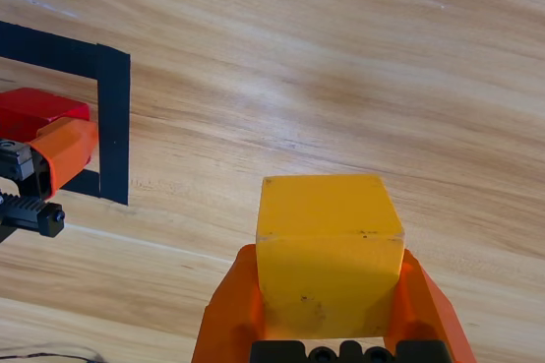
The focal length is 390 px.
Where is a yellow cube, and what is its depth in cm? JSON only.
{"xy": [330, 231], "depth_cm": 11.1}
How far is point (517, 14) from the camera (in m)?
0.205
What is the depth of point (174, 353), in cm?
35.1
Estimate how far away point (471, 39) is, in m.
0.212
